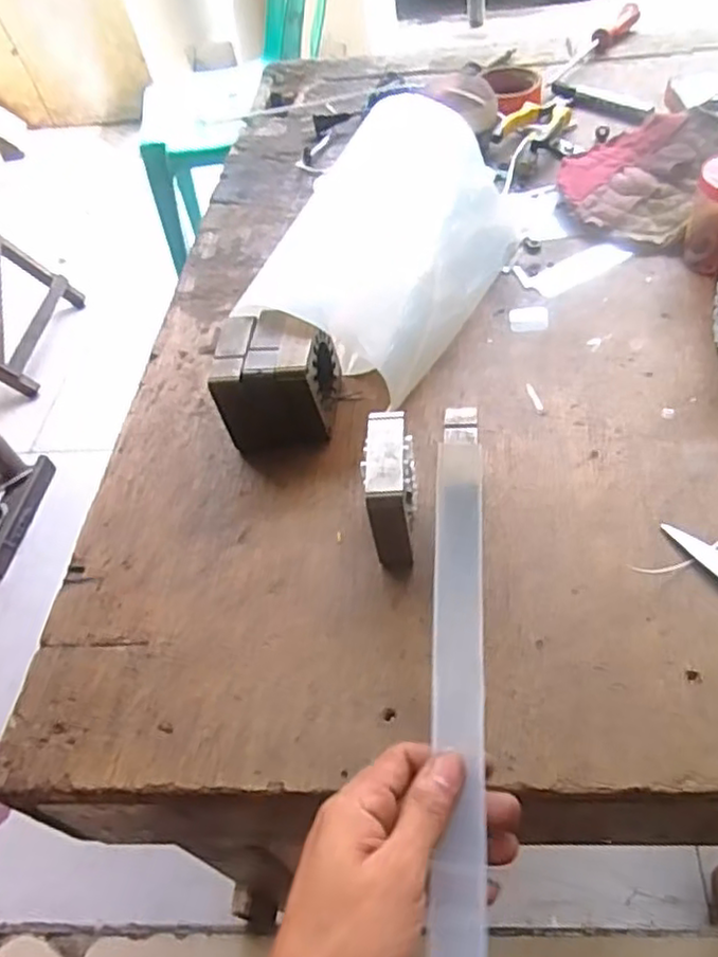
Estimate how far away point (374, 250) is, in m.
0.541
